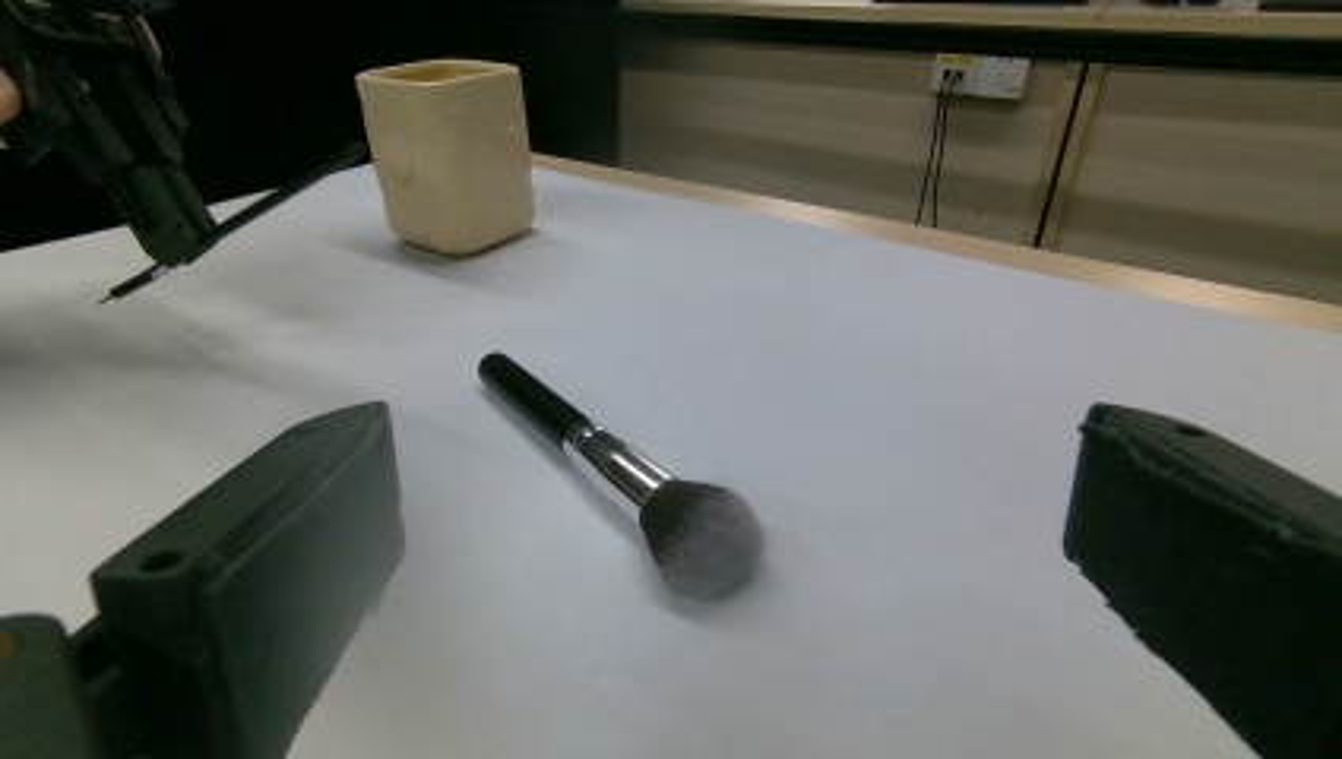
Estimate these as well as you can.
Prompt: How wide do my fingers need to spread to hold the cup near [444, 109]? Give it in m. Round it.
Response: roughly 0.10 m

